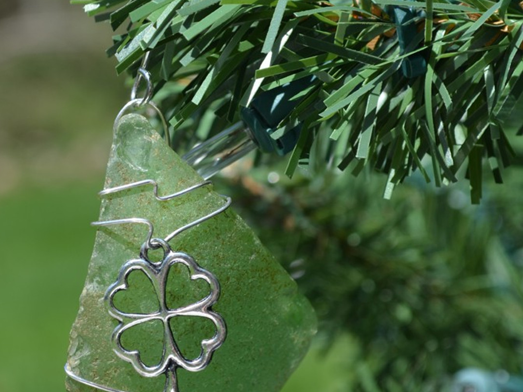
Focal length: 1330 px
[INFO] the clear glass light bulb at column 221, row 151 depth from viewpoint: 20.6 cm
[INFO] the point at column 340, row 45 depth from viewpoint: 18.4 cm
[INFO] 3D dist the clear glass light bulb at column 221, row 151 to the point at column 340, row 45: 3.1 cm
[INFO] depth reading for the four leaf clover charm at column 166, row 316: 19.3 cm
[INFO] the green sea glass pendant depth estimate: 19.4 cm
